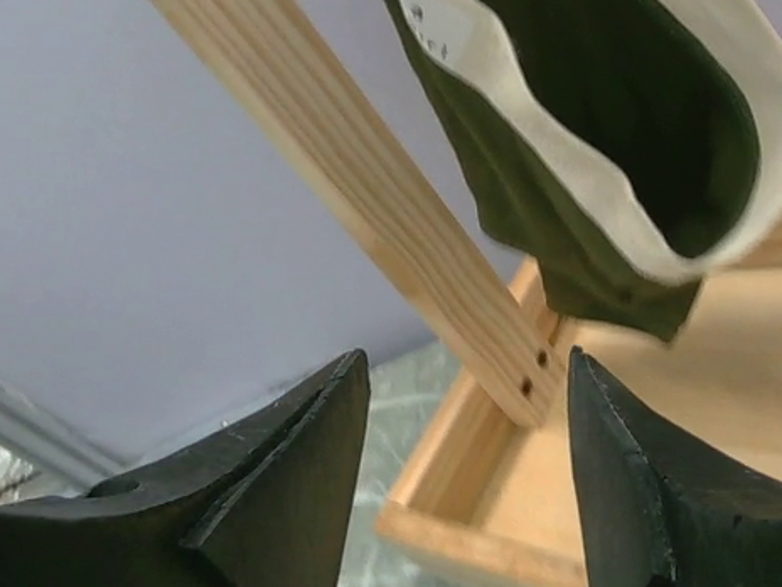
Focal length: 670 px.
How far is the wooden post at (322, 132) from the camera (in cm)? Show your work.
True size: about 4.6 cm
Edges: (289, 161), (365, 97)
Size in the image = sqrt((365 - 289)^2 + (161 - 97)^2) = 99 px
Distance = focal length * true size / size in the image = 670 * 4.6 / 99 = 31.1 cm
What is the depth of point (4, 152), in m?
0.45
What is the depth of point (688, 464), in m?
0.09
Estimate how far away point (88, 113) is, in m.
0.44
